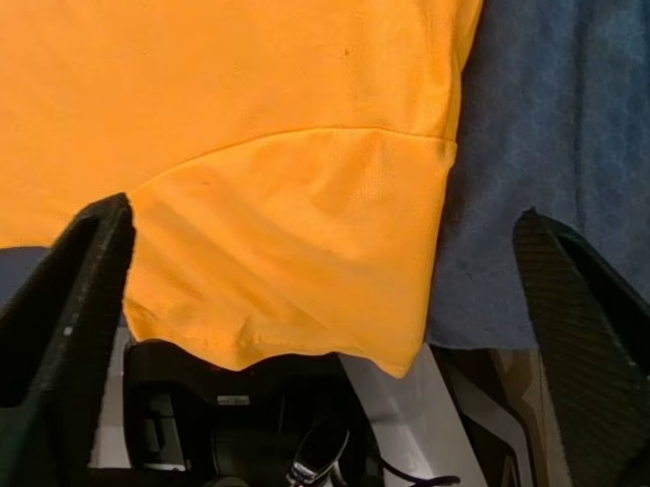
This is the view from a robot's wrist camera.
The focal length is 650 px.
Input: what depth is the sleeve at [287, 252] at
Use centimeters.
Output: 27.5cm
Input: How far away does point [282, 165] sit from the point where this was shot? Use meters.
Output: 0.261m
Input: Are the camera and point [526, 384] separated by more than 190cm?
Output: no
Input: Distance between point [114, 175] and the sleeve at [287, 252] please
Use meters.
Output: 0.095m
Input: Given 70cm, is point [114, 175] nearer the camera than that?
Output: yes
